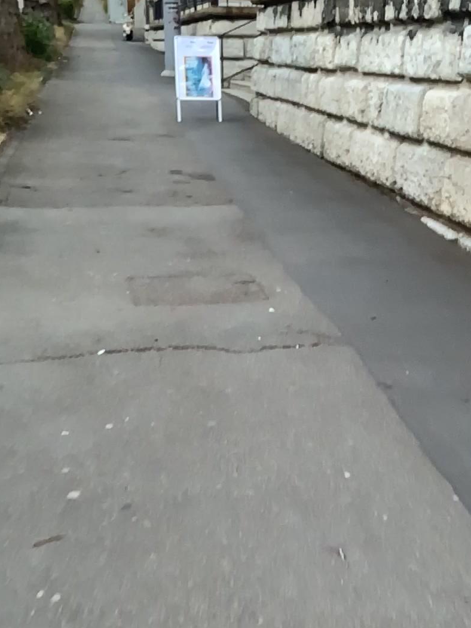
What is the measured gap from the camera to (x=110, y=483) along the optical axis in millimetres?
3113

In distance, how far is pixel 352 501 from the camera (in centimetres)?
298

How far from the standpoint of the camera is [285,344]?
14.2 feet

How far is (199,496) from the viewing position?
303cm

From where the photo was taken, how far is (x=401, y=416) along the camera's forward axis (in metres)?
3.60

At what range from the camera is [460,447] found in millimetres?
3334

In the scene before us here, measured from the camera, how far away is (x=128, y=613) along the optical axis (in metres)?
2.43

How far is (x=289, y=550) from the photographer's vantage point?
2.71m

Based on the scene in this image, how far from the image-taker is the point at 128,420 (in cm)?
356
